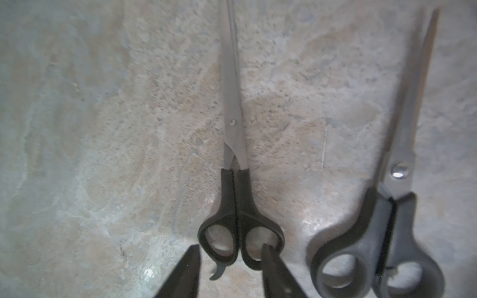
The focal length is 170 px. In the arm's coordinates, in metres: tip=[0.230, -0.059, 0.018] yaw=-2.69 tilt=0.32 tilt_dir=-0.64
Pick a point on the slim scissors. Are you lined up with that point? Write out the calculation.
Slim scissors: pixel (235, 196)
Where the gripper would land: (234, 242)
Gap right in the picture ≈ 0.000 m
Gap up in the picture ≈ 0.027 m
Picture right, in the arm's axes = (cos(yaw), sin(yaw)) = (cos(-2.69), sin(-2.69)) = (-0.900, -0.436)
Picture up, in the arm's axes = (-sin(yaw), cos(yaw)) = (0.436, -0.900)
Move = gap right × picture right + gap up × picture up = 0.000 × (-0.900, -0.436) + 0.027 × (0.436, -0.900) = (0.012, -0.024) m
New position = tip + move = (0.230, -0.059) + (0.012, -0.024) = (0.242, -0.083) m
Distance to move = √(0.012² + (-0.024)²) = 0.027 m
Lined up (within 0.02 m)? 0.027 ≥ 0.02, so no
